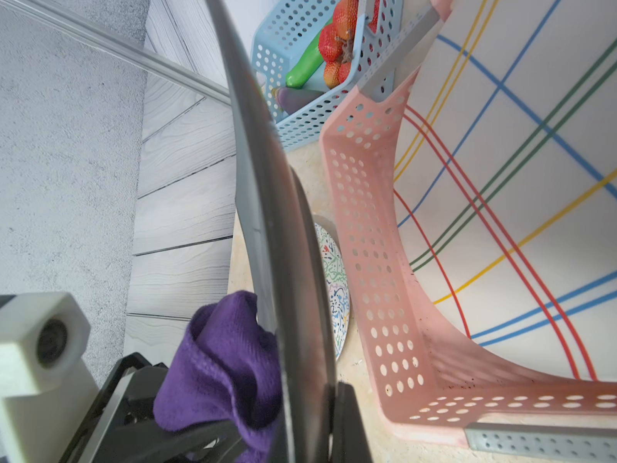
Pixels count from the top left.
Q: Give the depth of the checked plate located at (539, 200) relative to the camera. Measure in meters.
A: Close to 0.151 meters.
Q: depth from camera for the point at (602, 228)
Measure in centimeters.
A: The camera is 12.7 centimeters from the point at (602, 228).
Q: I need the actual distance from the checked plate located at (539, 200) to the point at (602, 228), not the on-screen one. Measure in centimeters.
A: The distance is about 3.0 centimeters.
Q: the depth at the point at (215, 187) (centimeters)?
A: 68.6 centimeters or so.
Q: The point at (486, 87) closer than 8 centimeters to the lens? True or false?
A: false
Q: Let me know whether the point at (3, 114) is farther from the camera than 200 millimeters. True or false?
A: true
